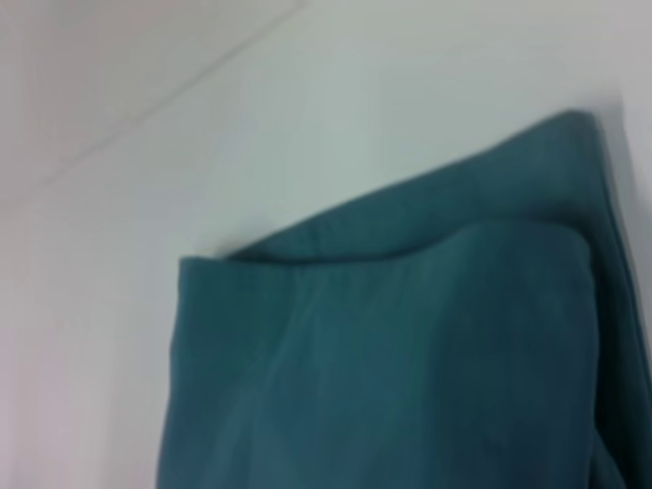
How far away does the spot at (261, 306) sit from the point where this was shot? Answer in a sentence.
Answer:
The camera sees the spot at (261, 306) at a depth of 34.6cm.
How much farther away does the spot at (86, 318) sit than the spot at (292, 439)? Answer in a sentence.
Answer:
Measured from the camera, the spot at (86, 318) sits behind the spot at (292, 439) by 18.7cm.
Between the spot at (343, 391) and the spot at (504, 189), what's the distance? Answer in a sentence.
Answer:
The distance of the spot at (343, 391) from the spot at (504, 189) is about 11.6cm.
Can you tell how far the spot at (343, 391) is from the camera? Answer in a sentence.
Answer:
In camera coordinates, the spot at (343, 391) has a depth of 28.5cm.
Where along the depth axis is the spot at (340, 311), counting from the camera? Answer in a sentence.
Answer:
The z-distance from the camera to the spot at (340, 311) is 30.0cm.
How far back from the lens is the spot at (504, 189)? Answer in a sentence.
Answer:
The spot at (504, 189) sits 25.9cm from the camera.
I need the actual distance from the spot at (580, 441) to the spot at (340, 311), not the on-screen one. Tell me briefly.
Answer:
Straight-line distance, the spot at (580, 441) to the spot at (340, 311): 12.4cm.
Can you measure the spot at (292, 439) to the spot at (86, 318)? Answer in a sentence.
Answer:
The straight-line distance between the spot at (292, 439) and the spot at (86, 318) is 25.8cm.
